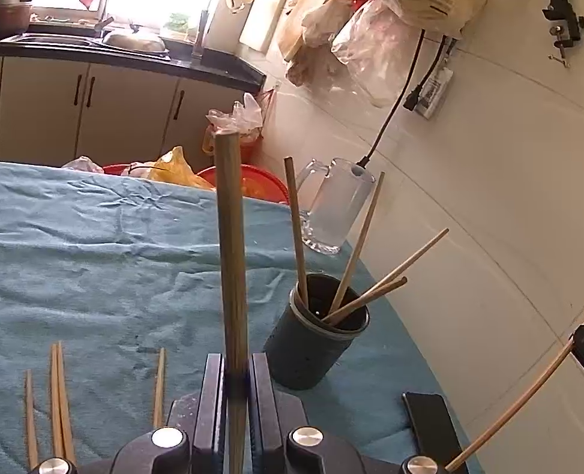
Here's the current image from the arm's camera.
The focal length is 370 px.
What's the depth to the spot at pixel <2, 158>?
About 1186 mm.
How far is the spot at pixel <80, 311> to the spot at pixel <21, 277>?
About 85 mm.
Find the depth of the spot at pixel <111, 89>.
About 1247 mm.
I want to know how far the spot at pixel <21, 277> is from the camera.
About 322 mm.
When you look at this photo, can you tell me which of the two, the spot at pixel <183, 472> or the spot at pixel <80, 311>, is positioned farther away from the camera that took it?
The spot at pixel <80, 311>.
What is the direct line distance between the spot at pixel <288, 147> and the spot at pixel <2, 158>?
About 1203 mm.
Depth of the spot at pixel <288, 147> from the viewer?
About 1213 mm.
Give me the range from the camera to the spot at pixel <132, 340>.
About 331 mm.
